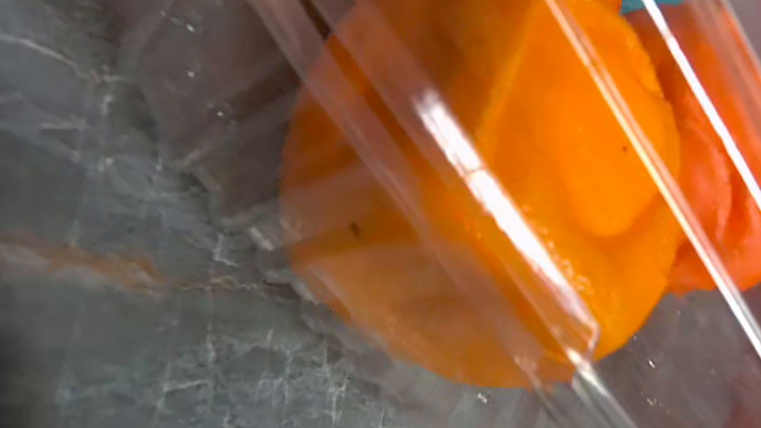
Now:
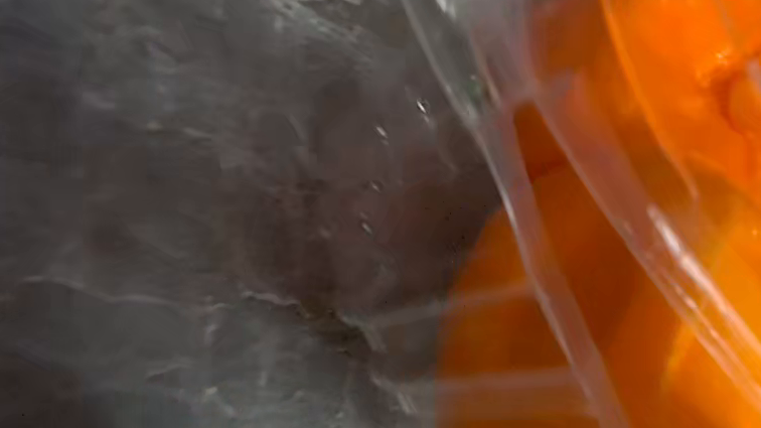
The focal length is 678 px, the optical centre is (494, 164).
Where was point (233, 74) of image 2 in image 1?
out of view
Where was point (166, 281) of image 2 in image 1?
[63, 37]
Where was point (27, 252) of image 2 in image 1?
out of view
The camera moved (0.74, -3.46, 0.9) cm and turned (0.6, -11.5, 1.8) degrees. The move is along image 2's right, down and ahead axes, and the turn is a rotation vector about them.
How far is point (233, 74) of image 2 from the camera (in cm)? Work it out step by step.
In image 1: out of view, so can't triangulate
Estimated depth ~ 12.4 cm
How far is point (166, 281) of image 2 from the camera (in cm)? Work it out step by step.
In image 1: (63, 37)
Lens distortion: small, but non-square pixels can throw off triangulation
Estimated depth ~ 11.3 cm
